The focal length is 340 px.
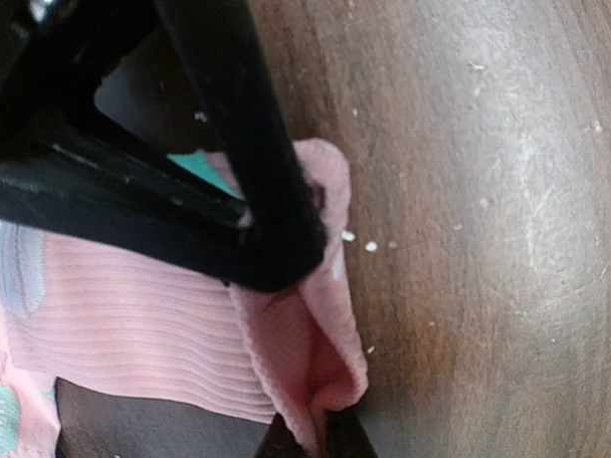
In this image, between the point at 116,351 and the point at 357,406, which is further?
the point at 116,351

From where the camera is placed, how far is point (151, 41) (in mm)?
88

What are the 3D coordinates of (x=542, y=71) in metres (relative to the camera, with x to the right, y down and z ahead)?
(0.055, -0.037, 0.060)

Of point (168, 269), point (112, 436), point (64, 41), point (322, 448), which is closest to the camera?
point (64, 41)

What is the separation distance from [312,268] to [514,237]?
4.9cm

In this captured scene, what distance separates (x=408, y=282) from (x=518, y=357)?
0.126 ft

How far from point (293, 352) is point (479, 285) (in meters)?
0.05

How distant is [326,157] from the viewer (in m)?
0.08

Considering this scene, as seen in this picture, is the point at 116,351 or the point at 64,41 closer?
the point at 64,41

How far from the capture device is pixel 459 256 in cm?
7.5

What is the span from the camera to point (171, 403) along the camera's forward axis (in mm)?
116

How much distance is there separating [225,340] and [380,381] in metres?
0.05

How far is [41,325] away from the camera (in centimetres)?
11.8

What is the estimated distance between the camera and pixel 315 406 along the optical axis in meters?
0.08

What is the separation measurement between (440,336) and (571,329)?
0.04 meters

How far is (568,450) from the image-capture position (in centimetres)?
7.2

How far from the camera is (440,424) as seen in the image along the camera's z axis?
0.08 meters

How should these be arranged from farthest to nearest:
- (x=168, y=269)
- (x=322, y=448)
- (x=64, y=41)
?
(x=168, y=269) > (x=322, y=448) > (x=64, y=41)

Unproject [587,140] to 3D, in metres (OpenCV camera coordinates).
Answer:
(0.067, -0.022, 0.059)

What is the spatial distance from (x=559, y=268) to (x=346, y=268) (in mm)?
55

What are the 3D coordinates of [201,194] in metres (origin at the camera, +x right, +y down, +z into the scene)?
(-0.020, -0.007, 0.063)

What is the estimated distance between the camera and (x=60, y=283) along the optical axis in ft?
0.36

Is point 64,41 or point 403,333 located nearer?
point 64,41
